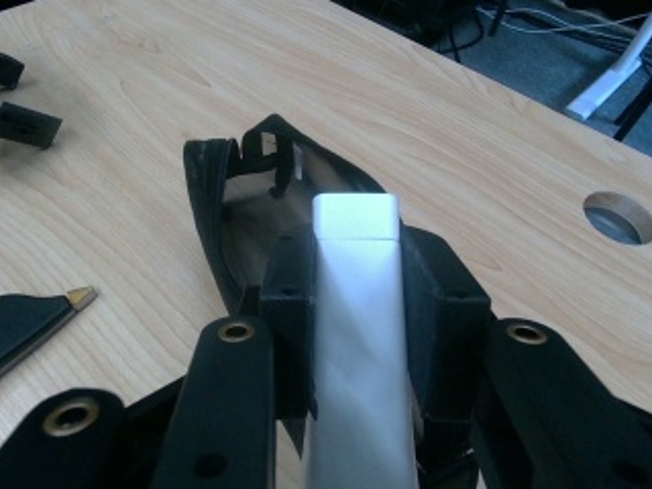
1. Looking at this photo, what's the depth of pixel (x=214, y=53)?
404 millimetres.
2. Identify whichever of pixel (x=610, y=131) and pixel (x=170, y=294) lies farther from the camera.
Pixel (x=610, y=131).
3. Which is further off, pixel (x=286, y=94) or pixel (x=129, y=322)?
Pixel (x=286, y=94).
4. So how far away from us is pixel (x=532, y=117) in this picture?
384 millimetres.
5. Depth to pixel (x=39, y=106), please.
343 millimetres.
